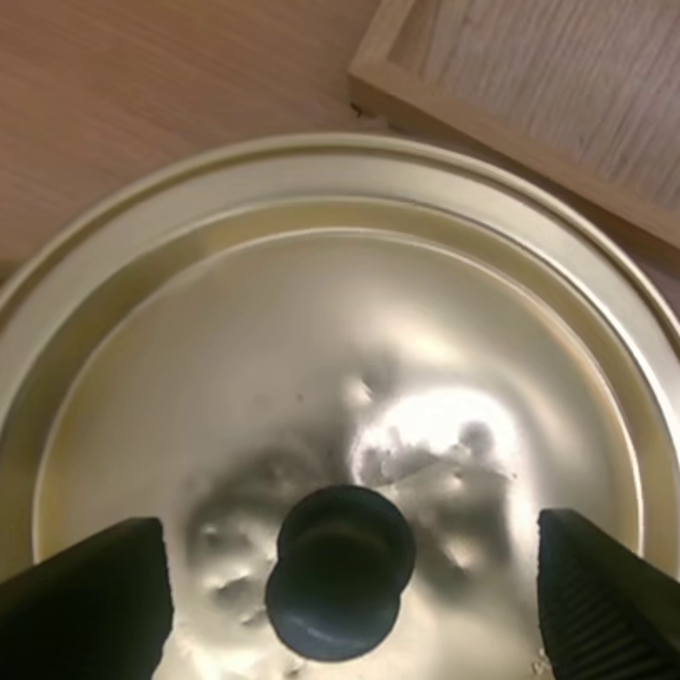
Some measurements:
Tell me how wide the black knob is.
2.3cm.

What's nearer the camera in this picture, the lid or the black knob?
A. the lid
B. the black knob
B

What does the black knob measure lengthwise?
A. 6.9cm
B. 3.5cm
B

